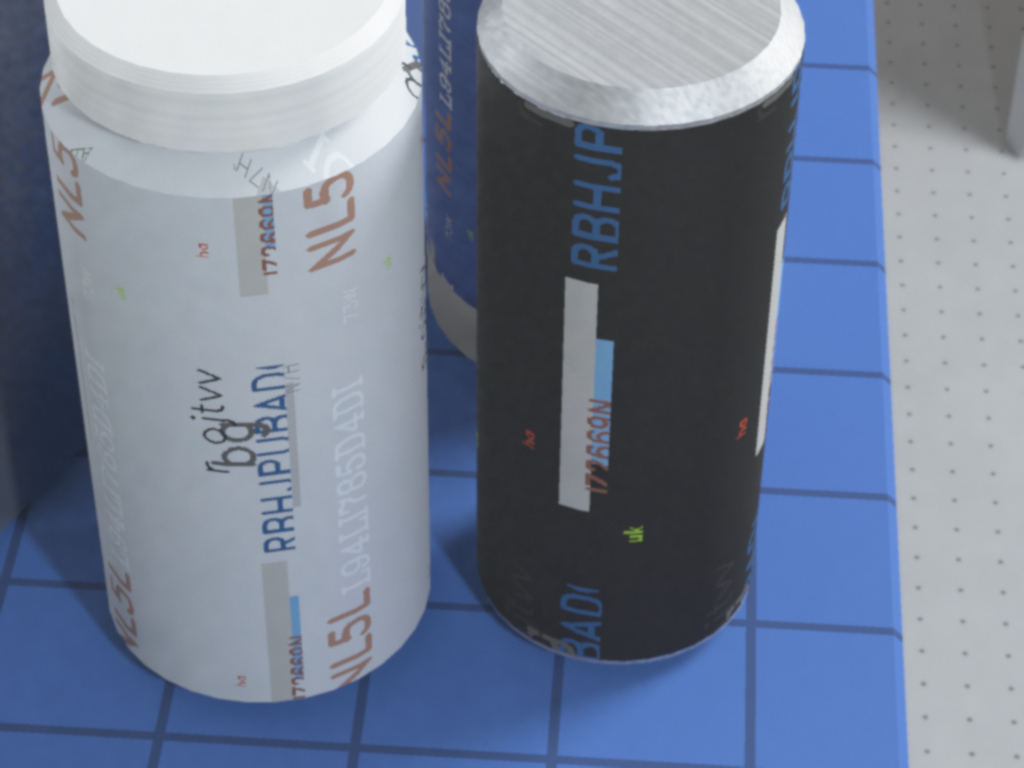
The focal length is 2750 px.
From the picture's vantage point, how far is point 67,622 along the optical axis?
0.52 m

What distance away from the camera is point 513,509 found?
1.628 feet

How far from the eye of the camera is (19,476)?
1.757ft

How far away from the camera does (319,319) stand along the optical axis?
44.3 cm

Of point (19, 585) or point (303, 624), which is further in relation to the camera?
point (19, 585)

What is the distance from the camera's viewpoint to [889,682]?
0.51m

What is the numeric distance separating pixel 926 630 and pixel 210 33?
38.34 inches

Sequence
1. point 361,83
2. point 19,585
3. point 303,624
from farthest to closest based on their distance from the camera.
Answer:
point 19,585 → point 303,624 → point 361,83

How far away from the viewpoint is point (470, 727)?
0.51 m

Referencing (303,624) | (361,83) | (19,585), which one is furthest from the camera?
(19,585)

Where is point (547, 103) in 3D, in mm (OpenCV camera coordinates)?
(6, -44, 429)

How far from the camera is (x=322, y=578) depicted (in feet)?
1.58

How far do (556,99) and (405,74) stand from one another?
0.03 m

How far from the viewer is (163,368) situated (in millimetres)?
448

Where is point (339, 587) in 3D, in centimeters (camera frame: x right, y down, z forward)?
(-3.1, 3.6, 48.7)

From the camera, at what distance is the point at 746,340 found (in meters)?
0.47

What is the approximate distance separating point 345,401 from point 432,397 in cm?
11.3

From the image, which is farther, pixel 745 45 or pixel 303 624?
pixel 303 624

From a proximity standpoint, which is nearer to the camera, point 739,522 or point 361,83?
point 361,83

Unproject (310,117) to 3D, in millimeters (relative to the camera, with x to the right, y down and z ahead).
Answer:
(-31, -41, 419)

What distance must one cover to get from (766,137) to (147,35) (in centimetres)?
9.9

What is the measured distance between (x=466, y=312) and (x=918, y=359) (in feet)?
3.10

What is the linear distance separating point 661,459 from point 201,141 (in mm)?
106
